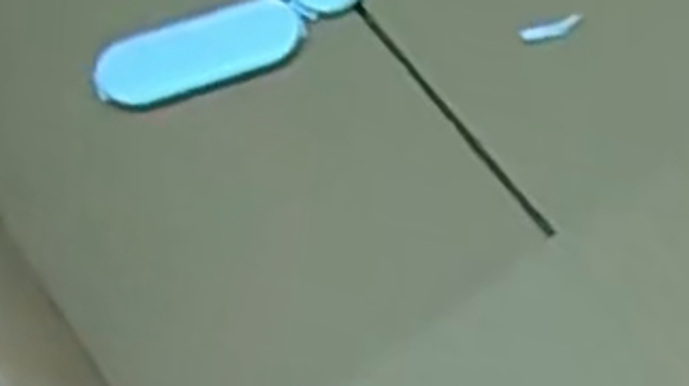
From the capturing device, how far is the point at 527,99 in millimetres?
323

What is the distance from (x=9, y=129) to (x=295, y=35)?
0.460 feet

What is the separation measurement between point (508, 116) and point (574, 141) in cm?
1.8

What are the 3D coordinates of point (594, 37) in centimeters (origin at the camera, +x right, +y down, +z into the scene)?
(6.0, -3.7, 32.7)

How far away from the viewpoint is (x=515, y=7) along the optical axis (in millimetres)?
336

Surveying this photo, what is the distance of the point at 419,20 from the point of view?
34.3 cm

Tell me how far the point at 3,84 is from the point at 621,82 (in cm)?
21.1

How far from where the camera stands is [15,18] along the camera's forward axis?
453 mm

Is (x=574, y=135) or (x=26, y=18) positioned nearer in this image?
(x=574, y=135)

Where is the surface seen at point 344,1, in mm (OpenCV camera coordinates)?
(0, -47, 346)

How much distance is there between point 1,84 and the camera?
444mm

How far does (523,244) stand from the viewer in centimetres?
30.0

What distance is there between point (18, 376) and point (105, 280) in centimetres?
21.1

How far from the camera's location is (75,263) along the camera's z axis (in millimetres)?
443

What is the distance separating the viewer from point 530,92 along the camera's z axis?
324 mm

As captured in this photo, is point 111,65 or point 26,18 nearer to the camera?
point 111,65

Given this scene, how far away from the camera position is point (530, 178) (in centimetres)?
31.1

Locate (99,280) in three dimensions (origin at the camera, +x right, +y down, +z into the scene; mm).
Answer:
(-75, 27, 442)

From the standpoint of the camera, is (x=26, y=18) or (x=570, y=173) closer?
(x=570, y=173)

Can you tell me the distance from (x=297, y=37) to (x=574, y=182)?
79mm
